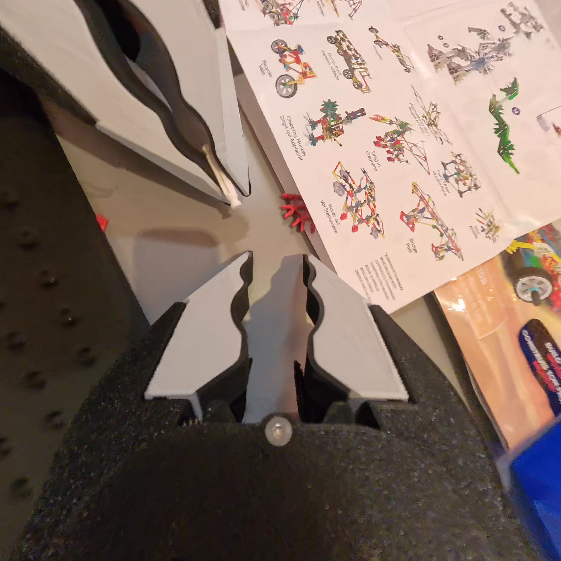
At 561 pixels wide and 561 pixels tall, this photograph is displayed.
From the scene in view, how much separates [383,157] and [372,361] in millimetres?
138

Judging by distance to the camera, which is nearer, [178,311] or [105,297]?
[178,311]

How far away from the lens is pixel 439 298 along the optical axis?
0.527 feet

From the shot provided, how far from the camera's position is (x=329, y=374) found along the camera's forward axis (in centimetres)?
6.8

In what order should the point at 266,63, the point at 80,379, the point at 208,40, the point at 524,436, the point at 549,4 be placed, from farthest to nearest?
the point at 549,4
the point at 524,436
the point at 266,63
the point at 80,379
the point at 208,40

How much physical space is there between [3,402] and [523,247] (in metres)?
0.339

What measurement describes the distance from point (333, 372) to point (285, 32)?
7.68 inches

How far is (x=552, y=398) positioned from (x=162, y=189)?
0.309 m

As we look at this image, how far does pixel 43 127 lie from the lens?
13.5cm

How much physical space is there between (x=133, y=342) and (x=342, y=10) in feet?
0.841

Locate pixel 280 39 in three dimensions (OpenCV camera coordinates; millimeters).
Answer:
(0, -146, 144)

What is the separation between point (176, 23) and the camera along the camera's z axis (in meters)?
0.077

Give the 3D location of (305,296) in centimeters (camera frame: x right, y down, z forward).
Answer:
(1.8, 1.1, 16.0)

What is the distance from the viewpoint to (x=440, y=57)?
18.4 cm

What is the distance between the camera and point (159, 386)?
6.4 centimetres

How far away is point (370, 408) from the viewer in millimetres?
61

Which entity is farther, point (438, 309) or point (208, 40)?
point (438, 309)

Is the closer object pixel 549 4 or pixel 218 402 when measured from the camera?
pixel 218 402

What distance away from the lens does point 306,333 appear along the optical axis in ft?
0.520

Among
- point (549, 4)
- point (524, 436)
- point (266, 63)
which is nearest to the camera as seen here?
point (266, 63)

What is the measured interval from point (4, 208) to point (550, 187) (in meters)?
0.346

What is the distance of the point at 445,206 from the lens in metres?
0.159

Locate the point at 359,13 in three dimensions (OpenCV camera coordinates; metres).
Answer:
(0.057, -0.192, 0.170)
